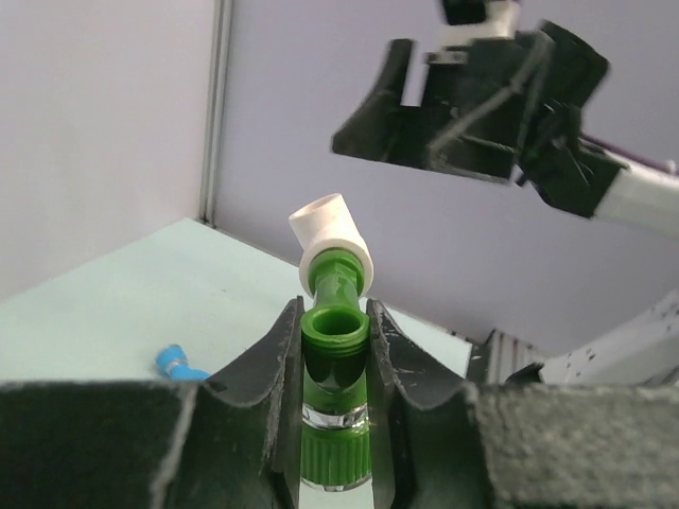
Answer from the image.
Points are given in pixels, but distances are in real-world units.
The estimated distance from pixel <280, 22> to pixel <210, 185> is 39.5 cm.
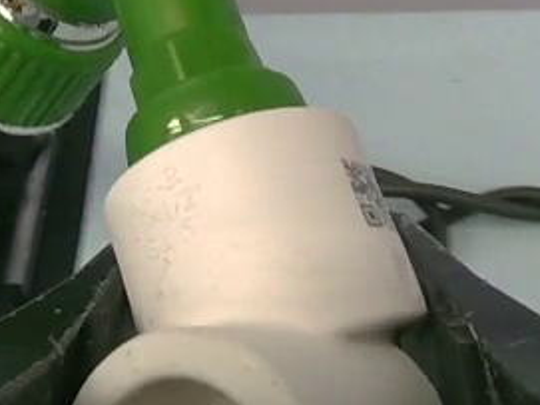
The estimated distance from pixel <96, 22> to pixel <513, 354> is 10.2 cm.
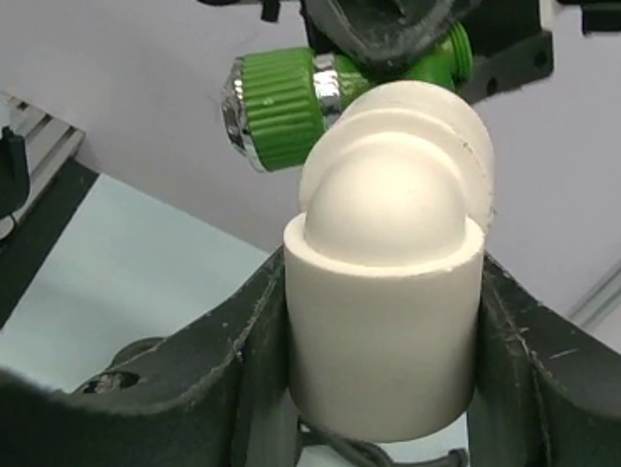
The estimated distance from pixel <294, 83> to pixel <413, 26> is 4.2 cm.
